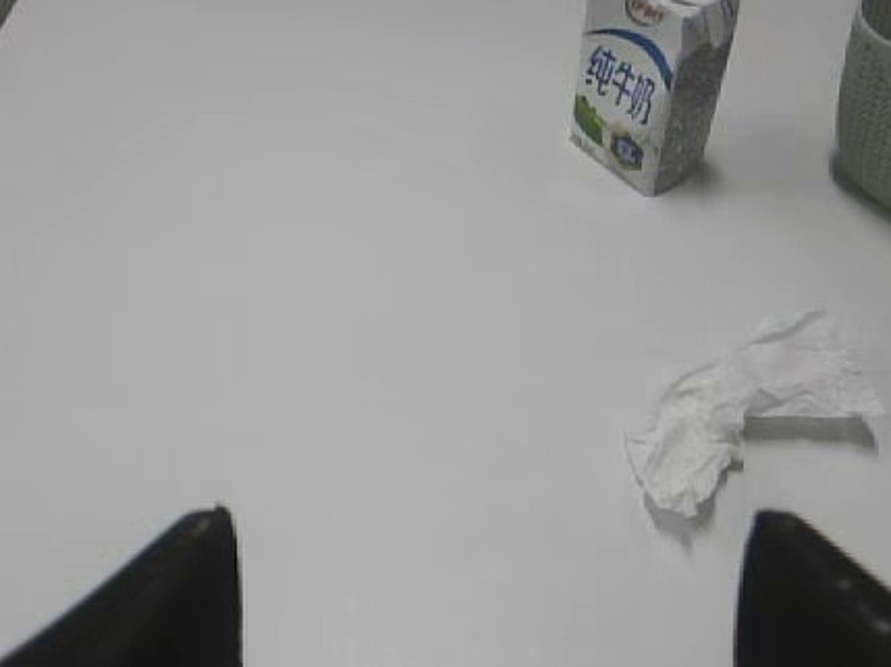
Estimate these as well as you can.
What lateral offset do the fingertips have to make up to be aligned with the white waste paper wad at (792, 368)?
[A] 5.2 inches left
[B] 5.2 inches right
Answer:
B
How far must the jaws travel forward to reach the level of the white waste paper wad at (792, 368)?
[A] 5.4 inches
[B] 11.6 inches
[C] 2.5 inches
Answer:
B
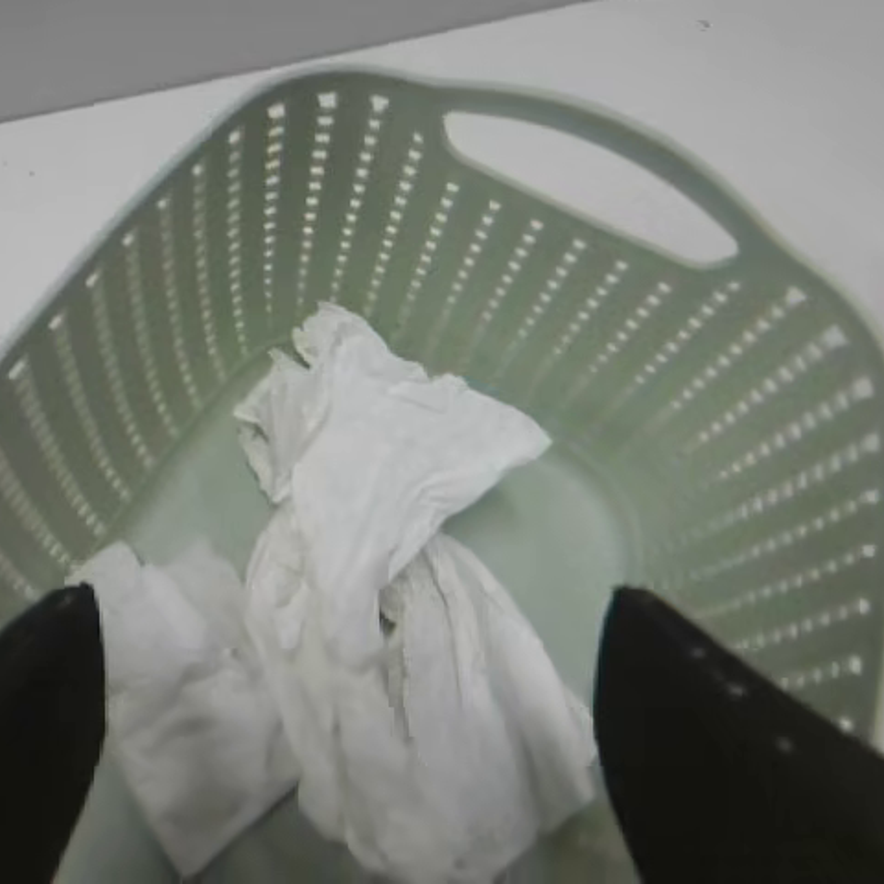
What lateral offset do the fingertips have to make up to be aligned with the sage-green basket at (155, 341)?
[A] 1.8 inches right
[B] 1.8 inches left
Answer:
B
How far must the jaws travel forward to reach the level of the sage-green basket at (155, 341)?
[A] 2.4 inches
[B] 7.8 inches
[C] 14.0 inches
[D] 4.3 inches
Answer:
D
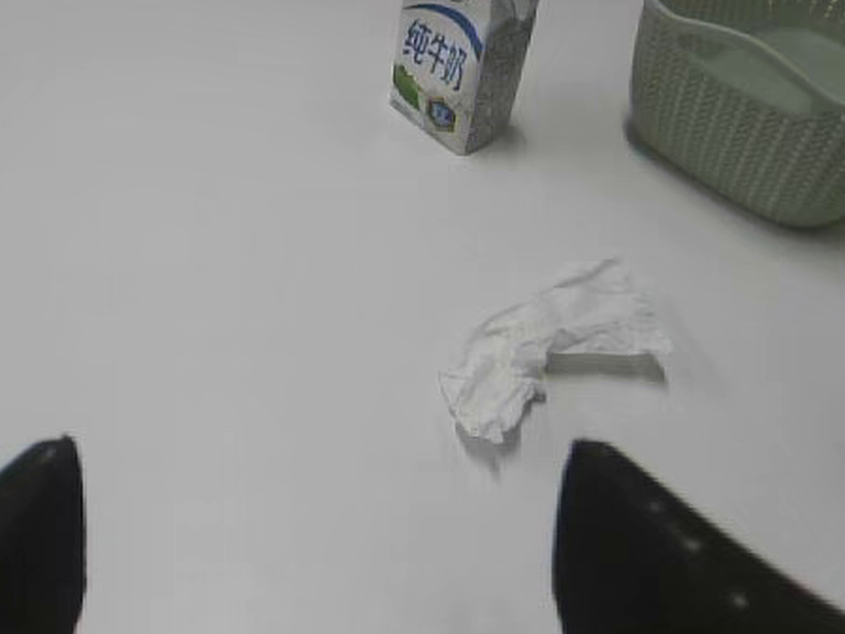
What lateral offset do the fingertips have to make up to be aligned with the sage-green basket at (755, 98)?
[A] 8.4 inches right
[B] 8.4 inches left
Answer:
A
How far must the jaws travel forward to reach the level of the sage-green basket at (755, 98)?
[A] 4.0 inches
[B] 13.7 inches
[C] 9.1 inches
[D] 6.1 inches
Answer:
B
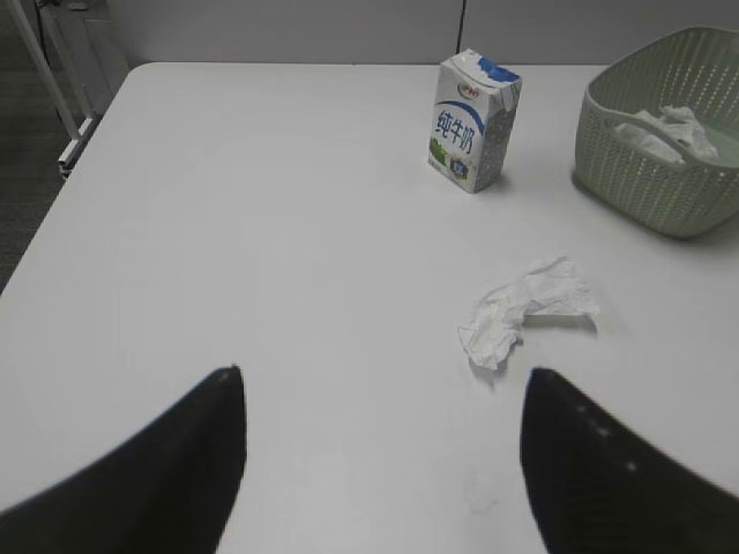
What lateral offset do the fingertips have to make up to be aligned with the white waste paper wad at (550, 289)?
[A] 5.1 inches right
[B] 5.1 inches left
Answer:
A
How far must the jaws travel forward to reach the level of the white waste paper wad at (550, 289)?
[A] 6.4 inches
[B] 11.7 inches
[C] 21.3 inches
[D] 3.5 inches
Answer:
B
